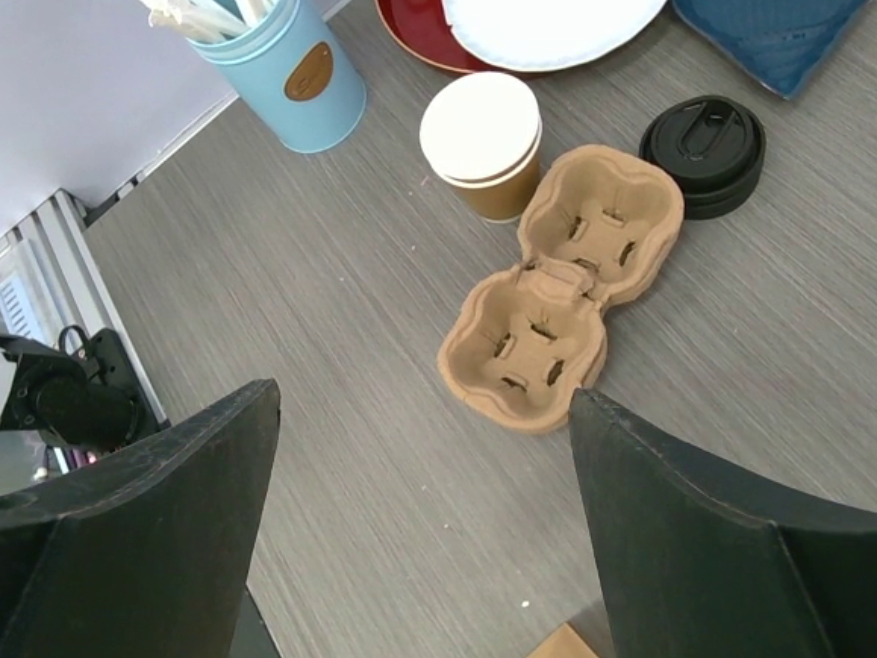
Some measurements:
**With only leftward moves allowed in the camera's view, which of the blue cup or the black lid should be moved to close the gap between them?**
The black lid

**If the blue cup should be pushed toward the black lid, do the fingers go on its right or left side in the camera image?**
Left

